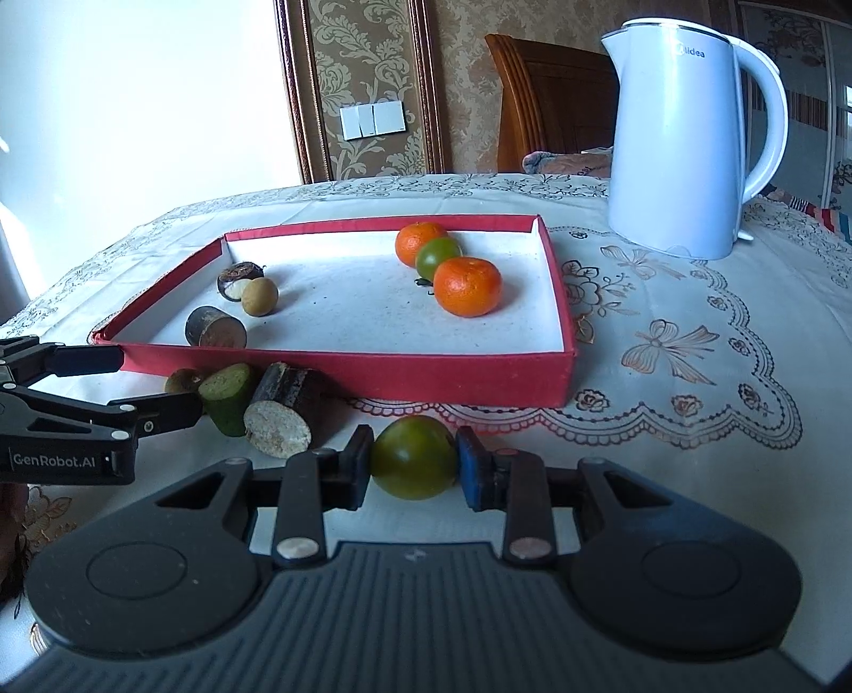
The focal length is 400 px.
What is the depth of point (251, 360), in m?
0.197
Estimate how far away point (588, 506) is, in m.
0.072
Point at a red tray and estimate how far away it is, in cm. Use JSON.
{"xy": [453, 373], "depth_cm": 17.7}
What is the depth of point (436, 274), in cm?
25.5
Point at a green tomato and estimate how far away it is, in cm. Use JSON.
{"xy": [414, 457], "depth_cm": 12.1}
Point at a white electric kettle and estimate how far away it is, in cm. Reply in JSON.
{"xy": [687, 139], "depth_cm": 26.2}
